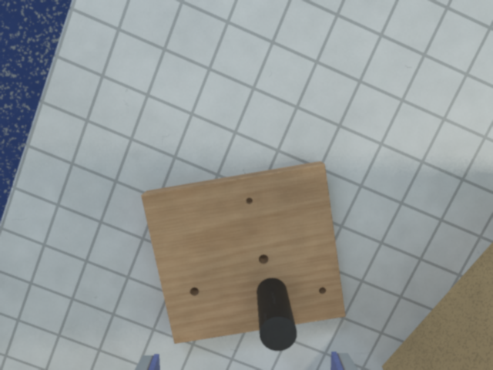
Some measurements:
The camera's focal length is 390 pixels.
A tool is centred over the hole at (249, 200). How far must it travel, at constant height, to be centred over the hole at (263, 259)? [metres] 0.044
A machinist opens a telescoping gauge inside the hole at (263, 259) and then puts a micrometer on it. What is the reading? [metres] 0.007
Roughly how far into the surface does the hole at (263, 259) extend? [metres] 0.011
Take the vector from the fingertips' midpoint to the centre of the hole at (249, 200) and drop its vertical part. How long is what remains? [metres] 0.048
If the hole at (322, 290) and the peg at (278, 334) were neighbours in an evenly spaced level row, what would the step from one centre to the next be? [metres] 0.037
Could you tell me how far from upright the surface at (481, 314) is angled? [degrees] 0
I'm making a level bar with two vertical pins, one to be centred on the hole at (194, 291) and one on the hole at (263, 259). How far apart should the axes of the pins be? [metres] 0.056
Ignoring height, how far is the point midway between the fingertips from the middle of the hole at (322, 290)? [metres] 0.060
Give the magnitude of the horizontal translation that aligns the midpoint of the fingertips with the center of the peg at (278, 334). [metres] 0.028
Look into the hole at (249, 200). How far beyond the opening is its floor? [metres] 0.005
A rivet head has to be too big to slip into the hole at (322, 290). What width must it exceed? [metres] 0.005
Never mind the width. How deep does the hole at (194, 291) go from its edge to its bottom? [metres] 0.009
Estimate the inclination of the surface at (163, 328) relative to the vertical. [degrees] 90
